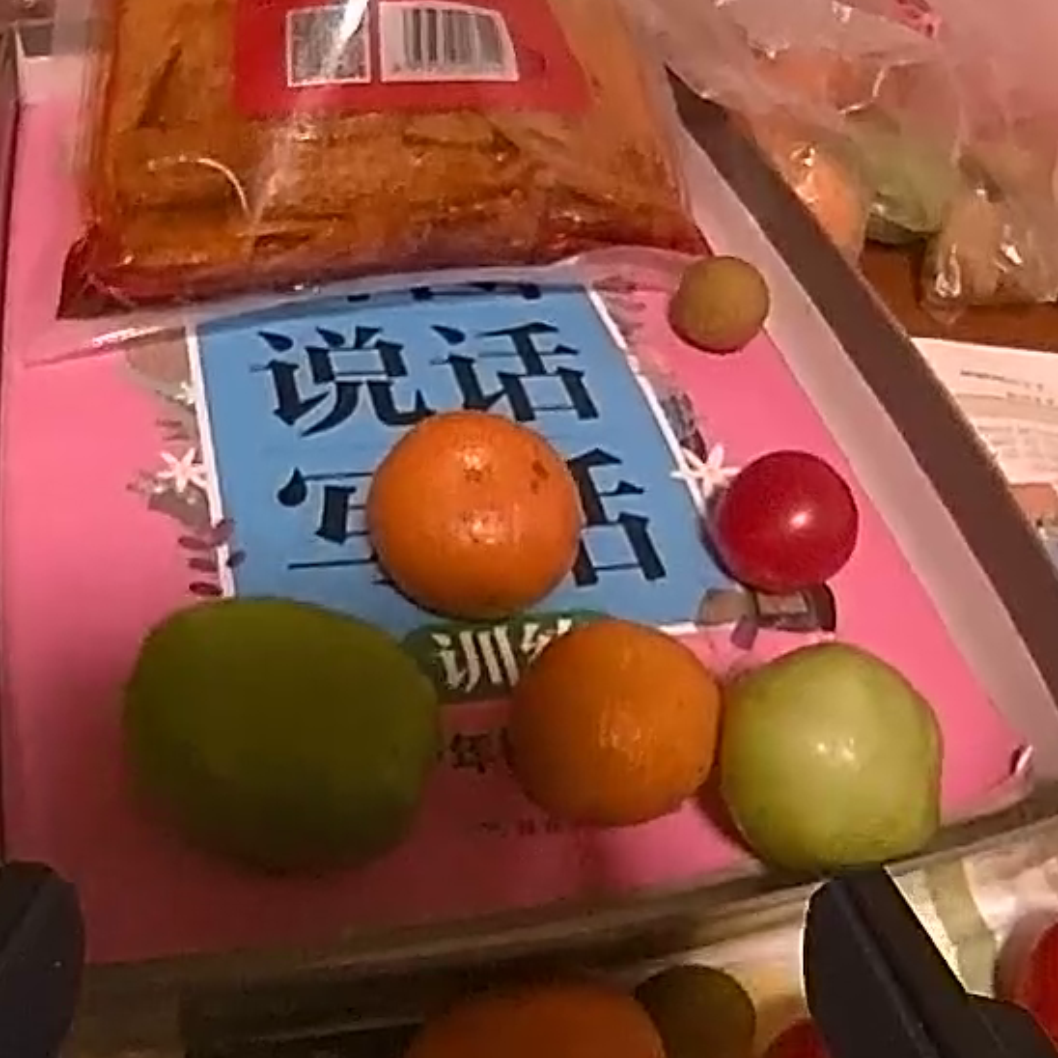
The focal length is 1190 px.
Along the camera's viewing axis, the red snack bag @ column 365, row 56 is 27.8 centimeters out.
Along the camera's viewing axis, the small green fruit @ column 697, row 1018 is 18.9 centimeters out.
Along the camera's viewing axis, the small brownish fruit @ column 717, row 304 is 31.1 centimeters out.
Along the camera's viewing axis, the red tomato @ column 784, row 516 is 25.2 centimeters out.
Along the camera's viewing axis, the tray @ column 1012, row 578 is 25.8 centimeters out.
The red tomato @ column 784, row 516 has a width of 3.4 centimeters.
